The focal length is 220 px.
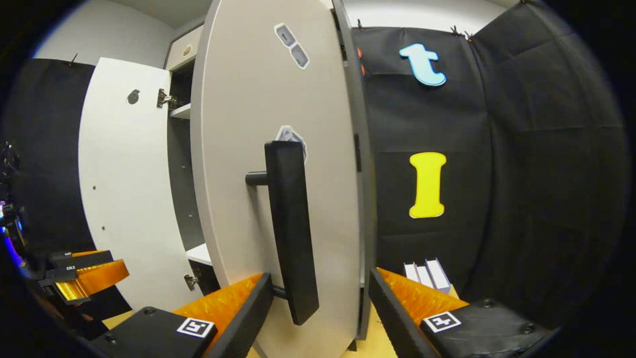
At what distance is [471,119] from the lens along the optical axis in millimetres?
693

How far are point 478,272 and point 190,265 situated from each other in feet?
3.992

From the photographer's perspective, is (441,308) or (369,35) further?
(369,35)

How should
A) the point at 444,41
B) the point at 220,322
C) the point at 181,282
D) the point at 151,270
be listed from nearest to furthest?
1. the point at 220,322
2. the point at 151,270
3. the point at 181,282
4. the point at 444,41

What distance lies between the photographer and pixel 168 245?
0.441 m

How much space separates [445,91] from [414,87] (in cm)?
14.1

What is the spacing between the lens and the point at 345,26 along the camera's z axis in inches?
9.49

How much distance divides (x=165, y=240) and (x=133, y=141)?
0.977 ft

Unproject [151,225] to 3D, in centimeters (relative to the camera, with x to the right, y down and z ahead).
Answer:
(-41.3, 13.4, 39.8)

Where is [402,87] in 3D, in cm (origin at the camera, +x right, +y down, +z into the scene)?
(35.1, -42.7, 75.2)

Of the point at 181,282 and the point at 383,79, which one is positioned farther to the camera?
the point at 383,79

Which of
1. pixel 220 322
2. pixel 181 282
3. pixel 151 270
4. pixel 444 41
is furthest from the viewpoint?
pixel 444 41

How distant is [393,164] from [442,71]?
53.2cm

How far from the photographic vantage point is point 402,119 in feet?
2.533

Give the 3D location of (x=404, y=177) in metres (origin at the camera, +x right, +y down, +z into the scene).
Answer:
(0.344, -0.006, 0.797)

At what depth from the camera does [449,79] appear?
69.0cm

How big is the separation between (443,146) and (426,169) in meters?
0.135

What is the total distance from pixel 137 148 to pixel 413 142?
91.3 centimetres

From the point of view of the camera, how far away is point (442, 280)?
0.385 meters

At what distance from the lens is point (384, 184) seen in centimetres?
81.8

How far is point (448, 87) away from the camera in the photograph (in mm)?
699

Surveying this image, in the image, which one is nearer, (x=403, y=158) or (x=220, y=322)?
(x=220, y=322)

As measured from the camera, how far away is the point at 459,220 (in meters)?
0.762
